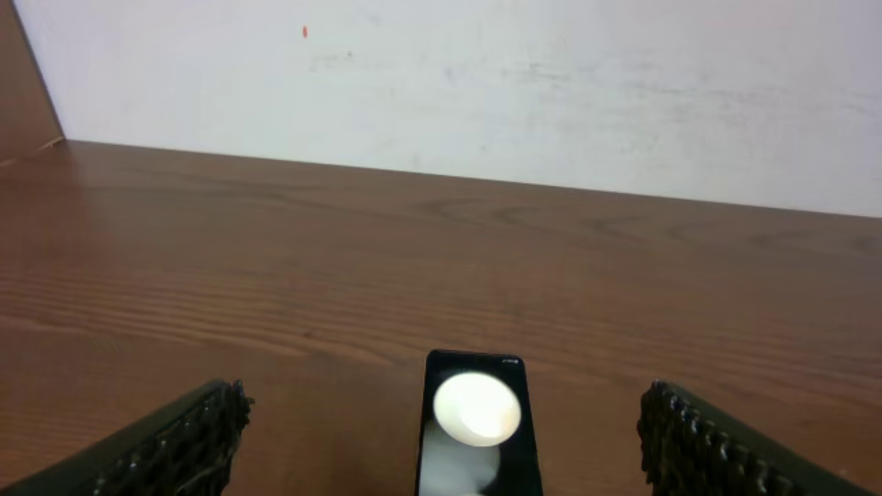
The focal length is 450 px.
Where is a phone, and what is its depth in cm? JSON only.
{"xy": [478, 456], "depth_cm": 25.7}
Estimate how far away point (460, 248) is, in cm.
46.1
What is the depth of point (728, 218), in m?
0.576
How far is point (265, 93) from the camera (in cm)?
57.7
